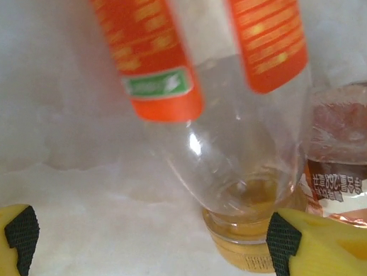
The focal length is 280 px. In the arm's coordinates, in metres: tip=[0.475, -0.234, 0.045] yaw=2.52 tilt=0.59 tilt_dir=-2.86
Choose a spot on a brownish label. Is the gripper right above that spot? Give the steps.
Brownish label: at (344, 179)
Spot straight below the gripper: (127, 198)
Error right in the picture ≈ 0.064 m
Error up in the picture ≈ 0.014 m
Picture right, in the arm's axes = (cos(yaw), sin(yaw)) = (cos(2.52), sin(2.52)) = (-0.813, 0.582)
Picture up, in the arm's axes = (-sin(yaw), cos(yaw)) = (-0.582, -0.813)
Move = error right × picture right + error up × picture up = 0.064 × (-0.813, 0.582) + 0.014 × (-0.582, -0.813) = (-0.060, 0.026) m
Goal = tip + move = (0.475, -0.234) + (-0.060, 0.026) = (0.415, -0.208) m
Length of the move = √((-0.060)² + 0.026²) = 0.065 m
Lined up (within 0.02 m)? 0.065 ≥ 0.02, so no
